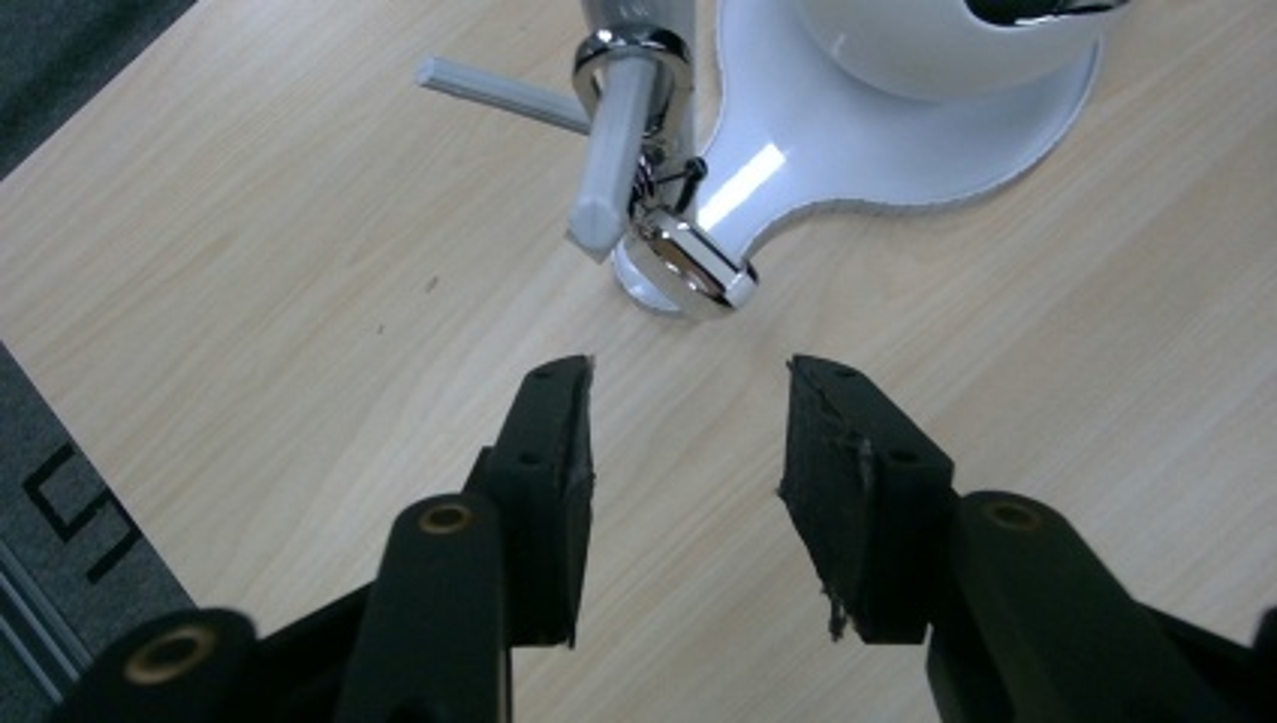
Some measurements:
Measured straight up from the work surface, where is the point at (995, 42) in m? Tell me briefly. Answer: Measured up from the work surface, the point at (995, 42) is at 0.080 metres.
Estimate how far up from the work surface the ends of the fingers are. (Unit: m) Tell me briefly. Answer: To bring its tips level with the work surface, the hand must descend 0.189 metres.
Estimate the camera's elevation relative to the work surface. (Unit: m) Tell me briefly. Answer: The lens's height over the work surface is 0.303 metres.
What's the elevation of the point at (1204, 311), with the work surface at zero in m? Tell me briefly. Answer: Measured up from the work surface, the point at (1204, 311) is at 0.000 metres.
